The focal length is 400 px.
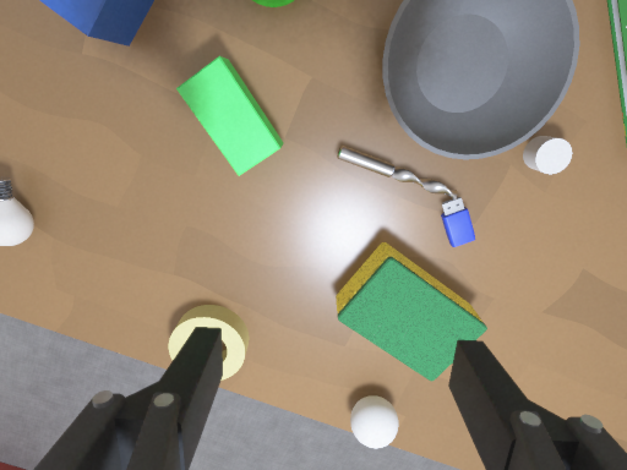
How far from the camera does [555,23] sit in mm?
228

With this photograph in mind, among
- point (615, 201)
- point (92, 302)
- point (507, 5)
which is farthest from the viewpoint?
point (92, 302)

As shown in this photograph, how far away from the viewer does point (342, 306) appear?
28.9cm

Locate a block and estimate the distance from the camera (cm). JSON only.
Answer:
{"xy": [230, 115], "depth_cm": 24.4}

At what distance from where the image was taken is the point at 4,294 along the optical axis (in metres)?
0.32

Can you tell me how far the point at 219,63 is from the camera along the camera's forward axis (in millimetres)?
234

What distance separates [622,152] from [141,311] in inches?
14.80

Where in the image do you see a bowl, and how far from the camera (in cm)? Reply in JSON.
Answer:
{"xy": [478, 71], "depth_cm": 25.5}

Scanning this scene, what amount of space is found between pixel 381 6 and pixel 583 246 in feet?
0.74

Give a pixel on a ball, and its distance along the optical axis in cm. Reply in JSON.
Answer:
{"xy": [374, 421], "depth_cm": 31.5}

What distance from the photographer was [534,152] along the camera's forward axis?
0.26 m

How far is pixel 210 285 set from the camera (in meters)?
0.31

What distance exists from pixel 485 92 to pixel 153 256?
0.863 ft

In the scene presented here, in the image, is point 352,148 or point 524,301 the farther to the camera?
point 524,301

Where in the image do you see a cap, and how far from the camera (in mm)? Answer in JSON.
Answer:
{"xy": [548, 154], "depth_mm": 260}

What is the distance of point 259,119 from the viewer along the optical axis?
0.802 feet

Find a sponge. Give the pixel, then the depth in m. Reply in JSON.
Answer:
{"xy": [407, 312], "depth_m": 0.281}

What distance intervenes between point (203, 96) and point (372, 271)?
0.16 meters

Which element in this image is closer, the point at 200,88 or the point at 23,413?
the point at 200,88

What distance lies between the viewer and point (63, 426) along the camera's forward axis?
1.37 meters

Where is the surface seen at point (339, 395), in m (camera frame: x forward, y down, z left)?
(0.349, 0.141, -0.023)

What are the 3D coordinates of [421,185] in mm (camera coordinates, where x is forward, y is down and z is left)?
(276, -34, -75)

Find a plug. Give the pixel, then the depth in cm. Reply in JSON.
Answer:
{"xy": [457, 222], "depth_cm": 28.4}
